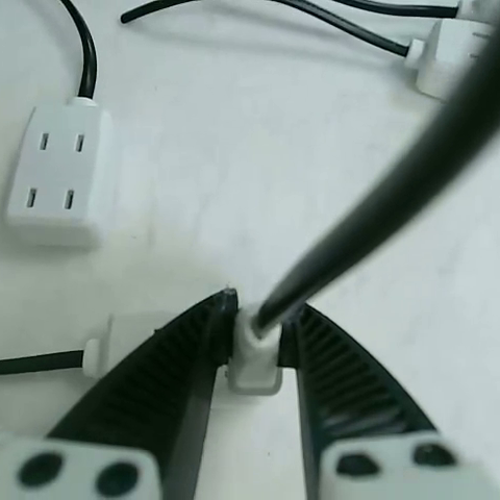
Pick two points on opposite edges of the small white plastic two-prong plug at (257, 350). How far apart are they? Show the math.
Actual size ≈ 1.2 cm
Edges: (233, 350), (278, 350)
Size in the image = 278 - 233 = 45 px
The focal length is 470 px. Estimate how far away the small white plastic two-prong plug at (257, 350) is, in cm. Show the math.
Distance from the camera = focal length * actual size / size in the image = 470 * 1.2 / 45 = 12.5 cm
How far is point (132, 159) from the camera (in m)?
0.181
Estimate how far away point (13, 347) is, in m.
0.155
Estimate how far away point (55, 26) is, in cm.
20.0
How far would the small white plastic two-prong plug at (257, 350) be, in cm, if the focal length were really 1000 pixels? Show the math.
Distance from the camera = focal length * actual size / size in the image = 1000 * 1.2 / 45 = 26.7 cm
